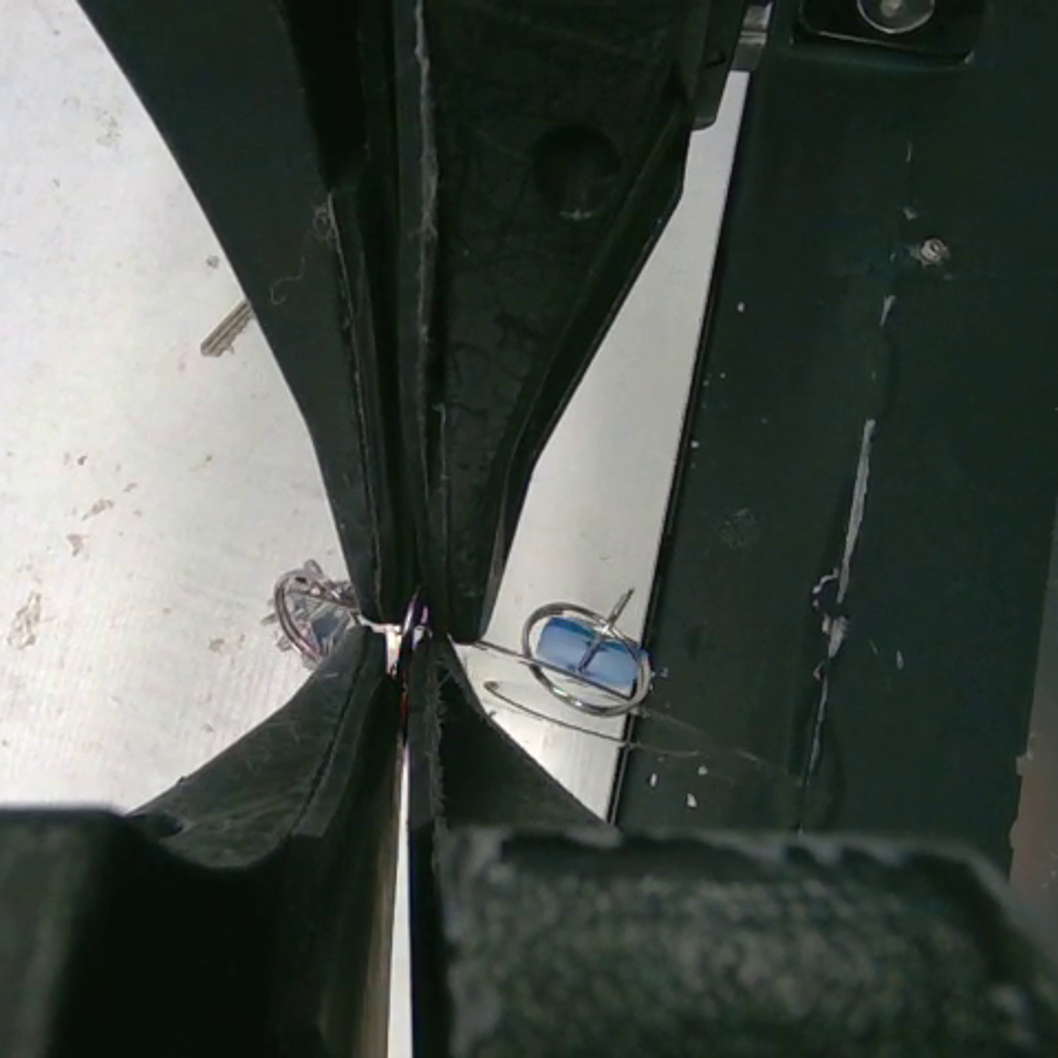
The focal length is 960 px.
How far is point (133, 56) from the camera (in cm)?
8.5
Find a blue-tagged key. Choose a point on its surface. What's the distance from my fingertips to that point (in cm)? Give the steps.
Where the fingertips would meet: pixel (402, 649), depth: about 14.9 cm
Blue-tagged key: pixel (567, 638), depth: about 34.8 cm
Ahead = object depth - fingertip depth = 34.8 - 14.9 = 19.9 cm
Right of the fingertips: about 5.3 cm
Down from the fingertips: about 1.8 cm
Straight-line distance = sqrt(ahead^2 + right^2 + down^2) = sqrt(19.9^2 + 5.3^2 + 1.8^2) = 20.7 cm
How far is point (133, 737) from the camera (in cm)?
35.0
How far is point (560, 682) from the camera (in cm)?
34.6
